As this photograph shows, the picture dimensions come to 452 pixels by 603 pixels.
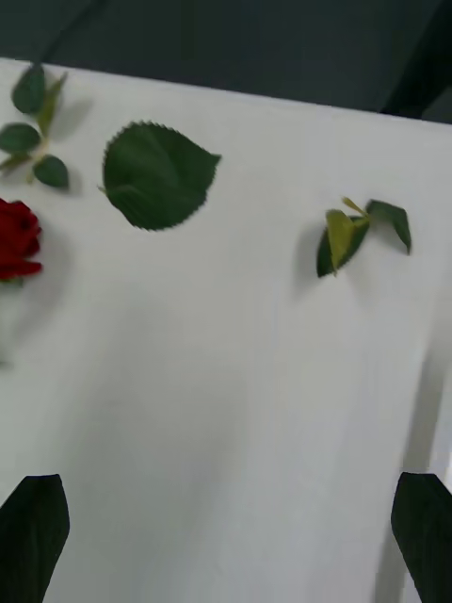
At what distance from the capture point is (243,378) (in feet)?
0.967

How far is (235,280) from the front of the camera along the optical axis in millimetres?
310

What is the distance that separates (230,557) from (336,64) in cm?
133.1

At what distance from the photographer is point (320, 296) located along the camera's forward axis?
0.296 metres

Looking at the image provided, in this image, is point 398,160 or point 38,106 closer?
point 398,160

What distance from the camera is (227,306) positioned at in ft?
1.007

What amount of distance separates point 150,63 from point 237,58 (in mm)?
304

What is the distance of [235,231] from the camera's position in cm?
31.7

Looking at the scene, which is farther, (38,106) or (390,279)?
(38,106)

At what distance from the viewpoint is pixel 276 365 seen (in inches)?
11.52

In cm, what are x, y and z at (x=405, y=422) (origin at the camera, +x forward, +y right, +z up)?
(27.1, 13.5, -8.8)

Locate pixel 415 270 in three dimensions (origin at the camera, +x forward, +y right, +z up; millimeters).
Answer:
(288, 152, 25)

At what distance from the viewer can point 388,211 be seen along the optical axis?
288mm

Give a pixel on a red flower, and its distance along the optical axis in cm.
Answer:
[15, 240], 30.5 cm

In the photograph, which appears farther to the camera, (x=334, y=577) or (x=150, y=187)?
(x=150, y=187)

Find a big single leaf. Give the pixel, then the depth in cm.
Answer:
(156,174), 31.2 cm

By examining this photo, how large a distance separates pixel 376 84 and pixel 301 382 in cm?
117.7

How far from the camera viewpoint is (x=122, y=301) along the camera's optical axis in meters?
0.322

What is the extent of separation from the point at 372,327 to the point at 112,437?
0.744 feet
